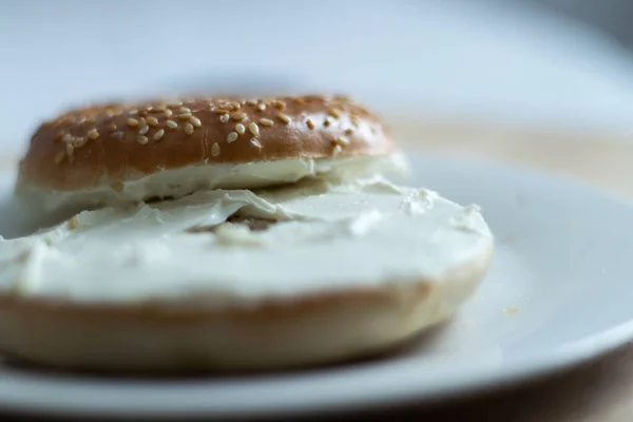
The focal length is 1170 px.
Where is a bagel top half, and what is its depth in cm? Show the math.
Location: (196, 149)
Edges: (19, 168), (383, 130)
Size in the image = sqrt((383 - 19)^2 + (168 - 130)^2) = 366 px
True size: about 9.5 cm
Depth = focal length * true size / size in the image = 1170 * 9.5 / 366 = 30.4 cm
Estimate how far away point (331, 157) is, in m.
0.31
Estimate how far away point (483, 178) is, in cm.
38.8
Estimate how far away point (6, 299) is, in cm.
25.1
